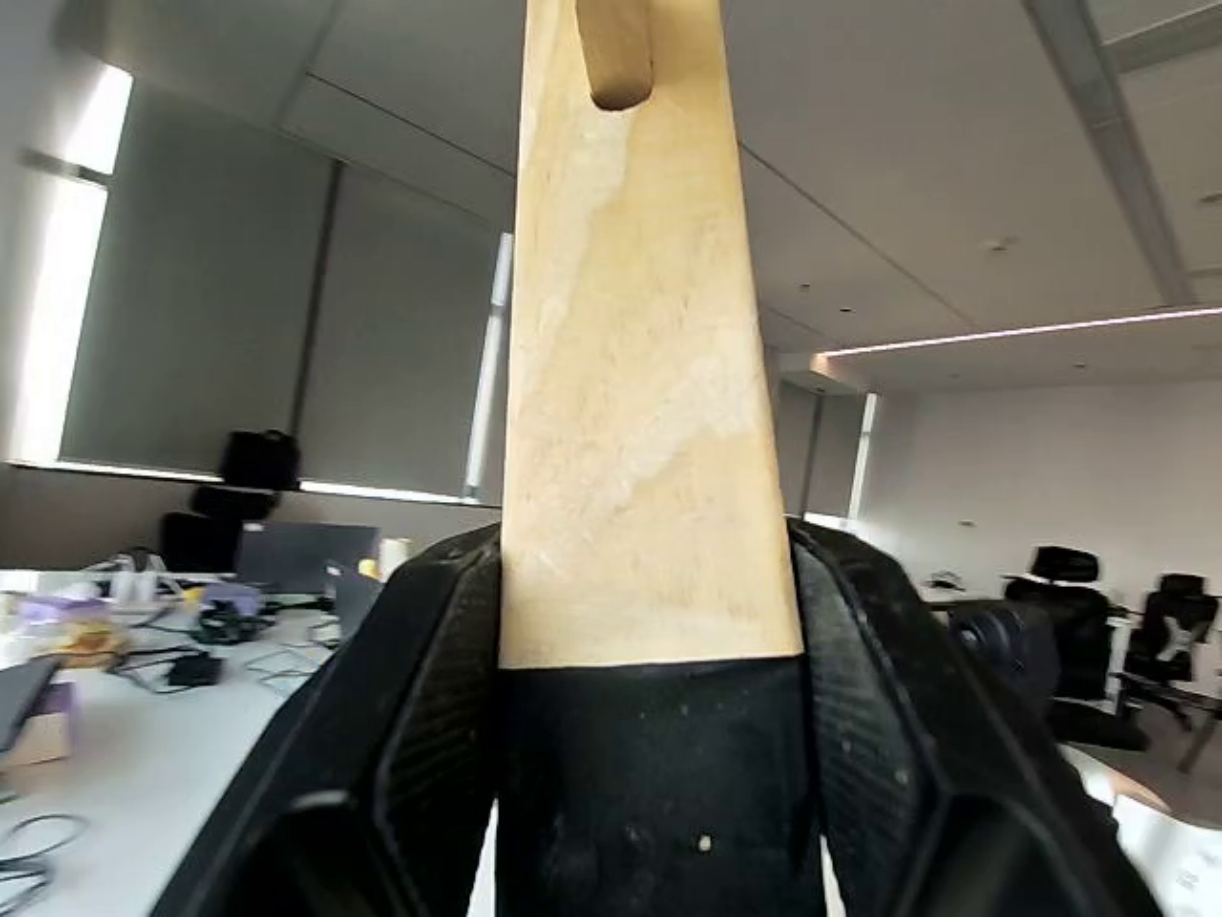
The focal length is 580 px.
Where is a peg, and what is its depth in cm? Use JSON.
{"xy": [615, 46], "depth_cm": 9.5}
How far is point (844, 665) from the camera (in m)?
0.064
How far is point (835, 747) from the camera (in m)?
0.067
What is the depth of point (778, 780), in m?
0.071
